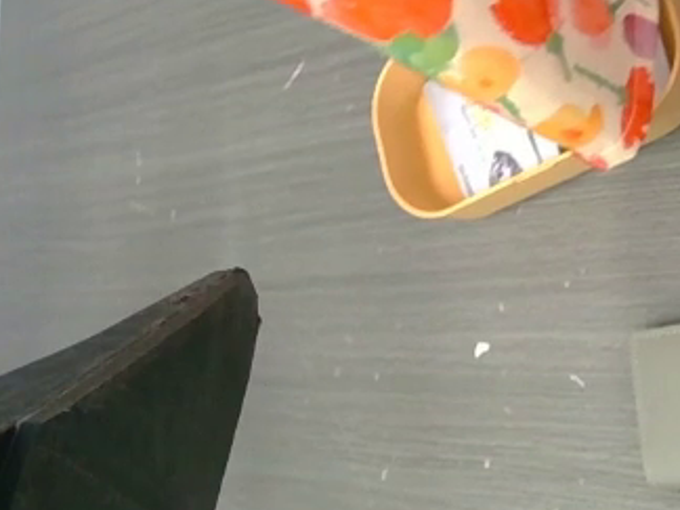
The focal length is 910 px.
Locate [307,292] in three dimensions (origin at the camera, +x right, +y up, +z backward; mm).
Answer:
(-18, -24, -623)

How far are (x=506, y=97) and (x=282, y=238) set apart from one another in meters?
0.340

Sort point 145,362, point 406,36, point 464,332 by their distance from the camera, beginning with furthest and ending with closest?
1. point 464,332
2. point 406,36
3. point 145,362

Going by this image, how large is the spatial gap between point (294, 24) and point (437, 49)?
366mm

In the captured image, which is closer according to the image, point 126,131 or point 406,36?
point 406,36

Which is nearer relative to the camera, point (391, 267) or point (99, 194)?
point (391, 267)

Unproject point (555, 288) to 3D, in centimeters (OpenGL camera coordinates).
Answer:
(11.6, -1.8, -48.0)

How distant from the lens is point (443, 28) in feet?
0.957

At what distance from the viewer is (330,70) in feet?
2.012

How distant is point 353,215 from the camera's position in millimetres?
593

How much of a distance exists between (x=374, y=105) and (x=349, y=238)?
0.329ft

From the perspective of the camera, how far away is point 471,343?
52.1 centimetres

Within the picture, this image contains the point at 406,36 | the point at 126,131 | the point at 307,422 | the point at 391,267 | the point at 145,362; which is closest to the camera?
the point at 145,362

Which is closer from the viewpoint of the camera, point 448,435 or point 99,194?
point 448,435

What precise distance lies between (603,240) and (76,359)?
1.259 ft

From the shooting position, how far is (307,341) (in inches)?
24.46

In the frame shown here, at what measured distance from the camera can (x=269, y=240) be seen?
0.651 metres

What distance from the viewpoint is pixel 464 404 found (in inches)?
20.61

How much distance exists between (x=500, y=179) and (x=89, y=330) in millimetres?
443

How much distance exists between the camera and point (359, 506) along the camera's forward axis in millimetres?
582

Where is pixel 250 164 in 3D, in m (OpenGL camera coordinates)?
(-0.060, 0.065, -0.670)

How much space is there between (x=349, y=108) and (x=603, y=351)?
0.241 m

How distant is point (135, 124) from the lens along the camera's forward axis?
2.552 feet
